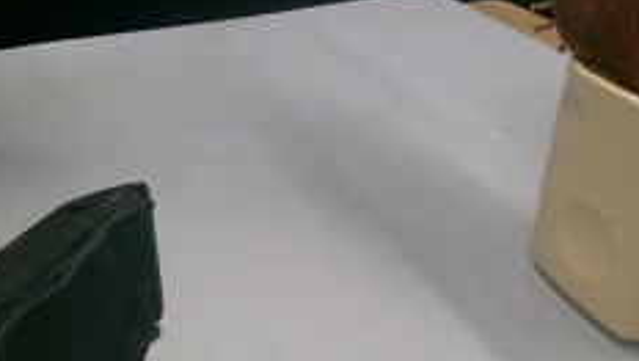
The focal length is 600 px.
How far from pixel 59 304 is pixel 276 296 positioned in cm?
22.0

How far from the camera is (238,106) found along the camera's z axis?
44.6 centimetres

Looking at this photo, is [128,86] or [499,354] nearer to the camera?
[499,354]

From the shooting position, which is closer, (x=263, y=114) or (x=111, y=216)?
(x=111, y=216)

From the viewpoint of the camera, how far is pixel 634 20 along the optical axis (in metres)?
0.218

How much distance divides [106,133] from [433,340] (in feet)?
0.876

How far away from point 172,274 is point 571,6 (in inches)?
8.64

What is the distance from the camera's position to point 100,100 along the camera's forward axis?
1.498 feet

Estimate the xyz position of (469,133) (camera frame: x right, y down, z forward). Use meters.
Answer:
(0.104, -0.033, 0.407)

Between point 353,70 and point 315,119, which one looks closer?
point 315,119

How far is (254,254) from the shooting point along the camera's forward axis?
31.2 centimetres

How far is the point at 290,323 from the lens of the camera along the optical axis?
272 mm

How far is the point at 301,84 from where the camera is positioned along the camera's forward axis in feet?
1.564

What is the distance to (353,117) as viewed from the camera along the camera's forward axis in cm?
43.0

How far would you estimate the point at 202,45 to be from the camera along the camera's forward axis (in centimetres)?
54.1

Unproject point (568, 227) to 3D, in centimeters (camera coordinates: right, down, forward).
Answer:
(10.9, 2.1, 25.3)

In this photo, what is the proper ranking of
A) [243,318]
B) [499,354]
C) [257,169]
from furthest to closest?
[257,169] → [243,318] → [499,354]

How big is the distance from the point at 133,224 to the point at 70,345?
1.9 cm

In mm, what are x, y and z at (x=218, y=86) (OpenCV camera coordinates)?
(-77, -73, 475)

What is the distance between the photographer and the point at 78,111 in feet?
1.456

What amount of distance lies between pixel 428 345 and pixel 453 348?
0.011 m

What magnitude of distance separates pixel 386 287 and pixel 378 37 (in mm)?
330

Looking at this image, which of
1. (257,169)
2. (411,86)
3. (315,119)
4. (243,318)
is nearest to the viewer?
(243,318)
